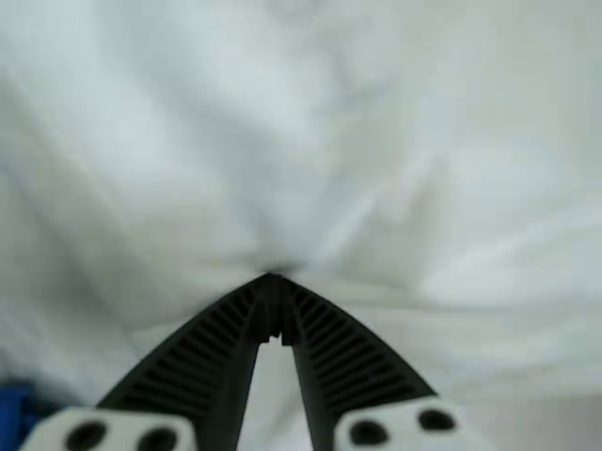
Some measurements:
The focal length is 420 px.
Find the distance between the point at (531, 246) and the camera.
Approximately 4.8 inches
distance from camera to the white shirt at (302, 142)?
Approximately 4.3 inches
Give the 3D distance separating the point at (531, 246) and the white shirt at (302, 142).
Approximately 2.8 inches
